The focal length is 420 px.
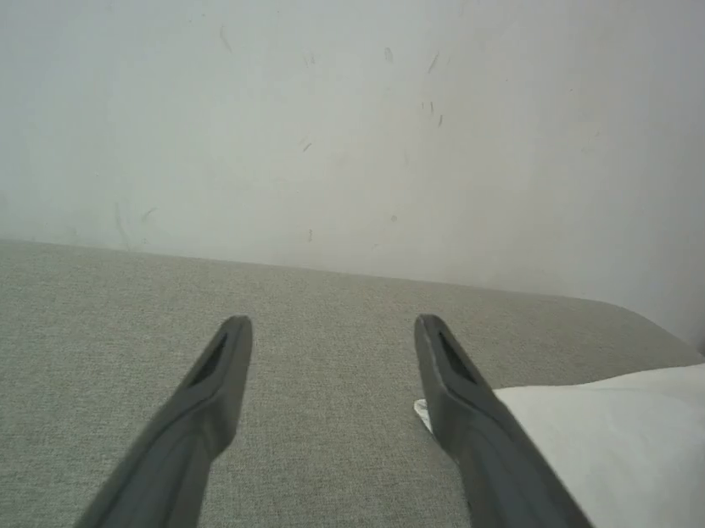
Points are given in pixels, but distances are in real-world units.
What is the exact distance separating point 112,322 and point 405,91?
45.3 centimetres

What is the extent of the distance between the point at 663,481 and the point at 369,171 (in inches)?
18.76

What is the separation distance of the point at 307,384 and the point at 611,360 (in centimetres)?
35.2

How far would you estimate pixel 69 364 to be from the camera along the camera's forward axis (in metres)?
0.270

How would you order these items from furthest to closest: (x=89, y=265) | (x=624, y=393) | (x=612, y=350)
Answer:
(x=612, y=350) → (x=89, y=265) → (x=624, y=393)

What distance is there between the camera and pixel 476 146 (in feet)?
2.071

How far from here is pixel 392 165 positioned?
0.616 meters

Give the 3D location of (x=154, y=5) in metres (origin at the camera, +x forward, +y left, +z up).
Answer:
(0.464, 0.223, 0.291)

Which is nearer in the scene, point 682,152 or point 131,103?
point 131,103

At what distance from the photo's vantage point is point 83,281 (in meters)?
0.369

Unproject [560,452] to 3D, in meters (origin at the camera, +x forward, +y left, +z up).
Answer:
(0.278, -0.138, -0.125)

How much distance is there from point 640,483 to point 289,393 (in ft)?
0.782

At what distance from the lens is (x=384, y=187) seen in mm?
631

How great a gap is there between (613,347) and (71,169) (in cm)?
70.2

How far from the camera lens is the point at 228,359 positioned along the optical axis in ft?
0.286

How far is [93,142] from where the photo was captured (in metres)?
0.515

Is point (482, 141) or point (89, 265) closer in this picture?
point (89, 265)

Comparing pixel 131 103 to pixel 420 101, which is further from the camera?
pixel 420 101

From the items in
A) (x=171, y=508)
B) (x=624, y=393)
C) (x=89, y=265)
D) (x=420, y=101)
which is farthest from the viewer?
(x=420, y=101)

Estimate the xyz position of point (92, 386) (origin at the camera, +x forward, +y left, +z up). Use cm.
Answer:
(25.6, 16.2, -7.7)

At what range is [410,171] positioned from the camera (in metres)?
0.628

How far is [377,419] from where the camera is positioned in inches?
11.24

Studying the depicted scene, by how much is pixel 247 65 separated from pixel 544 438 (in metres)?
0.501
